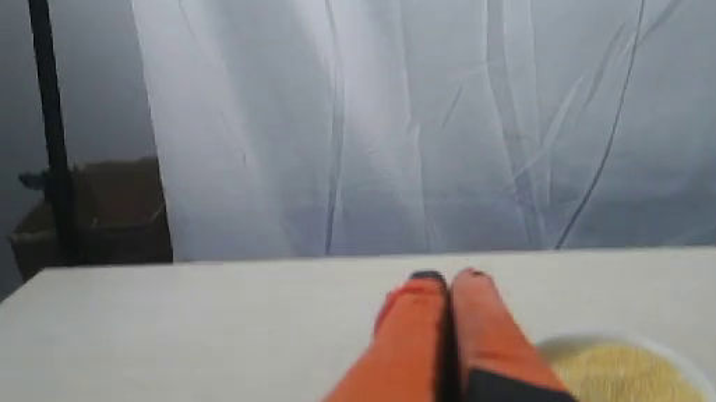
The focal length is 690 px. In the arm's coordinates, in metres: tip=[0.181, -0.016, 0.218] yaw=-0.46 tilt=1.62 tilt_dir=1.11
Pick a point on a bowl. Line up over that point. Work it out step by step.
Bowl: at (560, 345)
Going straight down, the gripper lands: below the image
Gap right in the image ≈ 0.072 m
Gap up in the image ≈ 0.291 m
Image right, in the arm's axes = (cos(yaw), sin(yaw)) = (cos(-0.46), sin(-0.46)) = (0.896, -0.444)
Image up, in the arm's axes = (-sin(yaw), cos(yaw)) = (0.444, 0.896)
Move = gap right * image right + gap up * image up = 0.072 * (0.896, -0.444) + 0.291 * (0.444, 0.896) = (0.194, 0.229) m
New position = tip + move = (0.181, -0.016) + (0.194, 0.229) = (0.375, 0.213) m
Length of the move = sqrt(0.194^2 + 0.229^2) = 0.300 m
Lined up to begin with (within 0.02 m)? 0.300 >= 0.02, so no
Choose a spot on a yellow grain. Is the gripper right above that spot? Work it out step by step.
Yellow grain: at (634, 391)
Going straight down, the gripper lands: below the image
Gap right in the image ≈ 0.110 m
Gap up in the image ≈ 0.247 m
Image right, in the arm's axes = (cos(yaw), sin(yaw)) = (cos(-0.46), sin(-0.46)) = (0.896, -0.444)
Image up, in the arm's axes = (-sin(yaw), cos(yaw)) = (0.444, 0.896)
Move = gap right * image right + gap up * image up = 0.110 * (0.896, -0.444) + 0.247 * (0.444, 0.896) = (0.208, 0.172) m
New position = tip + move = (0.181, -0.016) + (0.208, 0.172) = (0.389, 0.156) m
Length of the move = sqrt(0.208^2 + 0.172^2) = 0.270 m
Lined up (within 0.02 m)? 0.270 >= 0.02, so no
